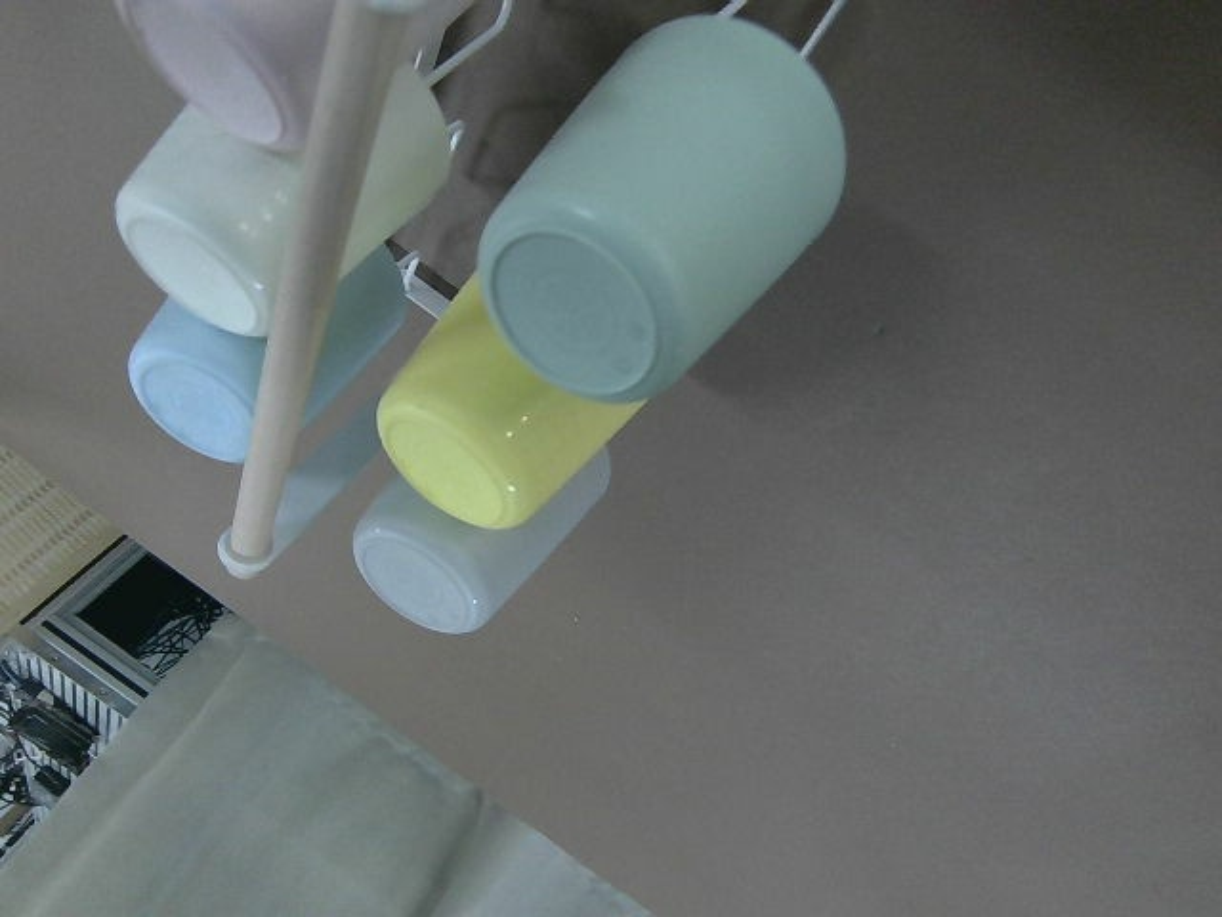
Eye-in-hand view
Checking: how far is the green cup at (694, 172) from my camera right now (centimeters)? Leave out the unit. 19.8
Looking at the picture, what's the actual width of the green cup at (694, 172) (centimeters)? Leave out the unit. 6.2
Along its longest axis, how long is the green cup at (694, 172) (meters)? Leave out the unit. 0.103
